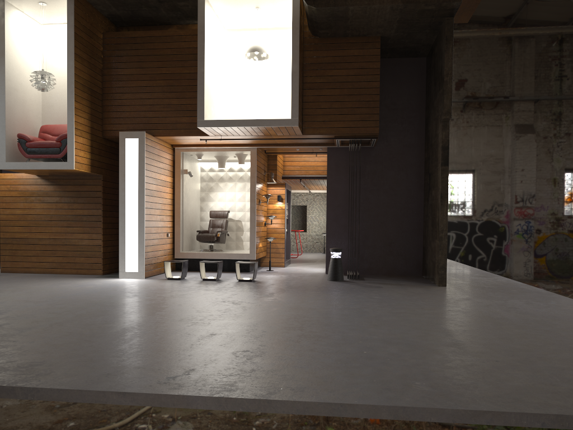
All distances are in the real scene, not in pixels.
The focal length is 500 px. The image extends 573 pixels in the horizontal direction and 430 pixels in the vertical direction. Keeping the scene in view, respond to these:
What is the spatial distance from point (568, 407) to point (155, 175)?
9417mm

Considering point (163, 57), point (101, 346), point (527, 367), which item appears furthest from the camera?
point (163, 57)

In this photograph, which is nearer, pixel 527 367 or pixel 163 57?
pixel 527 367

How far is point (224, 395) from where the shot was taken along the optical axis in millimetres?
3364

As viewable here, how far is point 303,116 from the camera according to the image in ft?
34.2

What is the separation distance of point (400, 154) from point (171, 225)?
5.72m

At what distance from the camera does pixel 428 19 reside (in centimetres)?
937

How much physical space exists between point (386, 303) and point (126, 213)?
5.91 meters

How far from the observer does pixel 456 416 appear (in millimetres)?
3160

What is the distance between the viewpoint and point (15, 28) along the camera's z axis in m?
10.2

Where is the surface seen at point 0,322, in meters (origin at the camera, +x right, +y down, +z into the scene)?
(-3.30, 0.96, 5.72)

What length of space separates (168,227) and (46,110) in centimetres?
374

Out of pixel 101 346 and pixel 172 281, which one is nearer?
pixel 101 346

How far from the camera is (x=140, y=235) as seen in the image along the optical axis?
10.4 meters

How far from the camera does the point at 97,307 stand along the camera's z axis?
681 cm

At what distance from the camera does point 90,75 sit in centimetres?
1042

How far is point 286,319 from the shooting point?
6.11 m

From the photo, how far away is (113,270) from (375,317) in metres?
7.37

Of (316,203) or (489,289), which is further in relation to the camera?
(316,203)

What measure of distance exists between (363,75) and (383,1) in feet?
5.56

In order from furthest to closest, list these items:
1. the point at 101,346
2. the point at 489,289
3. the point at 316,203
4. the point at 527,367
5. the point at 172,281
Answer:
the point at 316,203 → the point at 172,281 → the point at 489,289 → the point at 101,346 → the point at 527,367

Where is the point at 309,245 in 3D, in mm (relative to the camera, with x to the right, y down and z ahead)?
(1000, 246, 21350)

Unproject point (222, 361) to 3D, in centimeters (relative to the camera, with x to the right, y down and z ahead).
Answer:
(-54, 103, 420)
